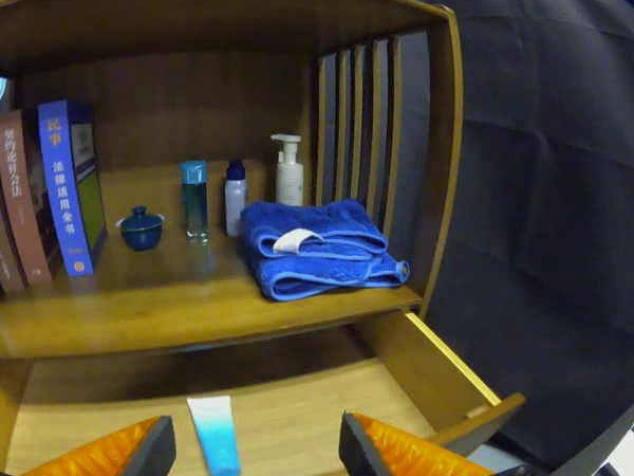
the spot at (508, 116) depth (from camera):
69.2cm.
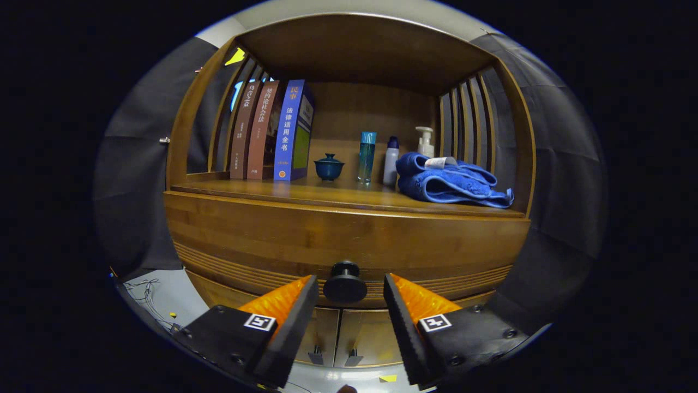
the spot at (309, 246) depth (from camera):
16.1cm.
